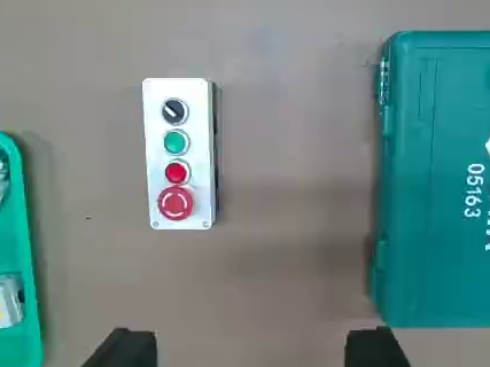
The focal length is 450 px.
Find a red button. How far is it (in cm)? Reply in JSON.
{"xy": [176, 201], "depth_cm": 48.7}
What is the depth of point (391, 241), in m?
0.512
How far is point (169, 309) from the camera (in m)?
0.605
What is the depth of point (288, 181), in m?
0.568
